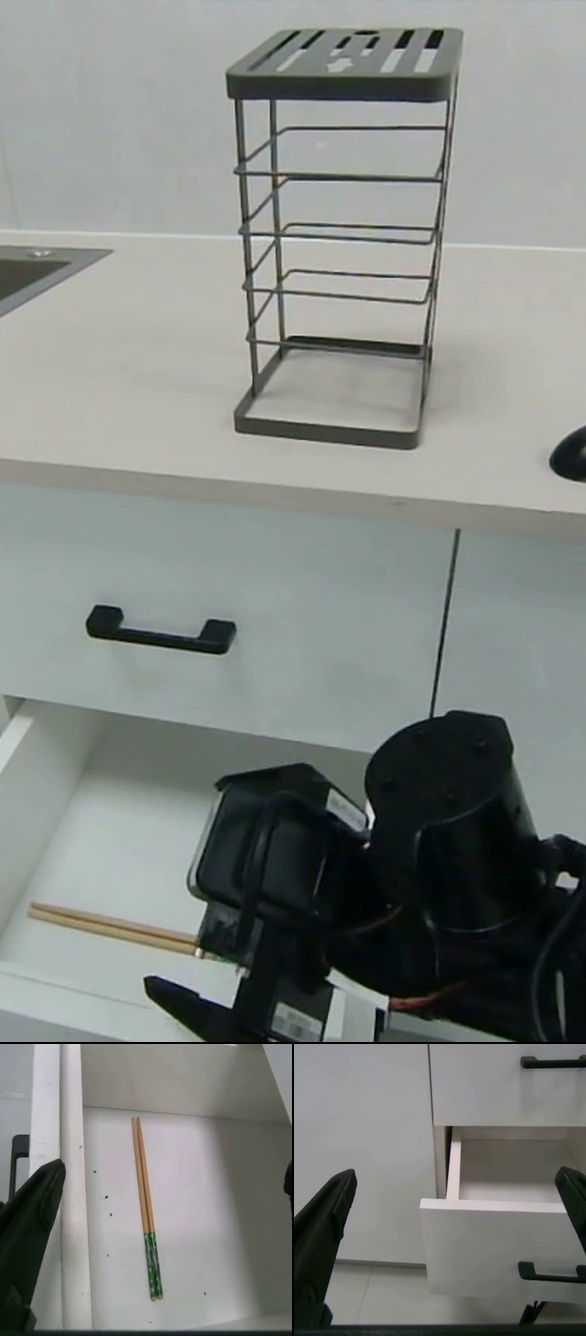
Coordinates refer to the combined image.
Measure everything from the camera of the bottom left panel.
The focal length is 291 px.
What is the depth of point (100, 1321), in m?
0.293
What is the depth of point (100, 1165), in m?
0.361
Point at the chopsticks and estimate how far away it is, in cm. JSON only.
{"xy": [144, 1202], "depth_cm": 35.4}
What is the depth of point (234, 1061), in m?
0.346
